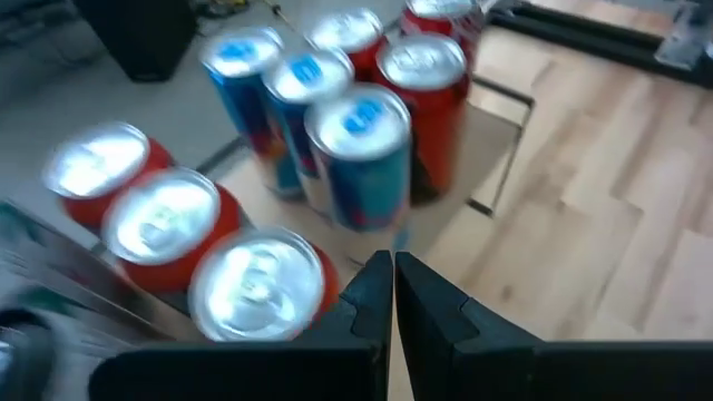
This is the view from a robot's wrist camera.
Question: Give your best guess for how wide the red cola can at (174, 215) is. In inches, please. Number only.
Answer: 2

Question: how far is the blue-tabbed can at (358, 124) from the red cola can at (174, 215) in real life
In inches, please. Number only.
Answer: 4

